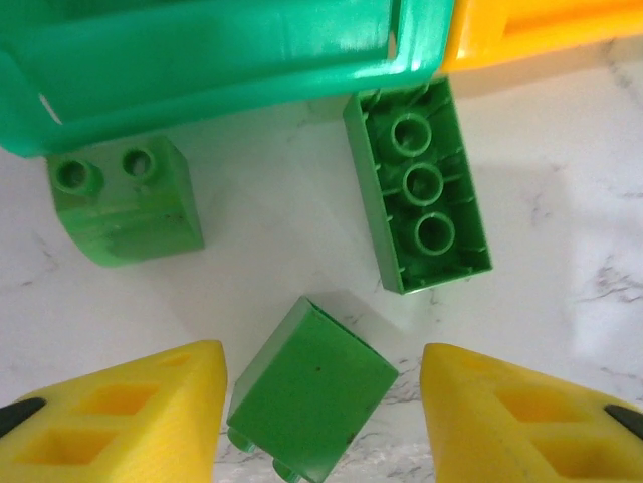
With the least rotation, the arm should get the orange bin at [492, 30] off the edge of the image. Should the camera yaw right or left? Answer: left
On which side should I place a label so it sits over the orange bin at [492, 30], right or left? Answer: right
